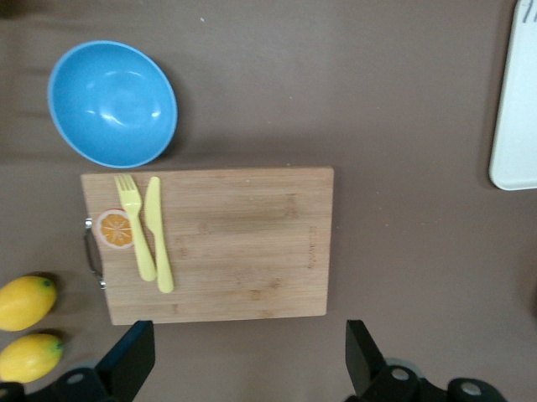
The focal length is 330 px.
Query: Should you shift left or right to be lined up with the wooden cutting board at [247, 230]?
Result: left
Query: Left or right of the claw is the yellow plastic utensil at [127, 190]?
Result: left
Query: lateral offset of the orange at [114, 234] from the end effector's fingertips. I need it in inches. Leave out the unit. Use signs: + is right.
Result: -8.0
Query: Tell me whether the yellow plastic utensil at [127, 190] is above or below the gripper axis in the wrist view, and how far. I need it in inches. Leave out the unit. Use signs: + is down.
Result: -2.3
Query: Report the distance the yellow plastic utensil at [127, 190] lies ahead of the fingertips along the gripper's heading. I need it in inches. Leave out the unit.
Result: 10.3
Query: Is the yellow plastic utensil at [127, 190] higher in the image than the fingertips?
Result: yes
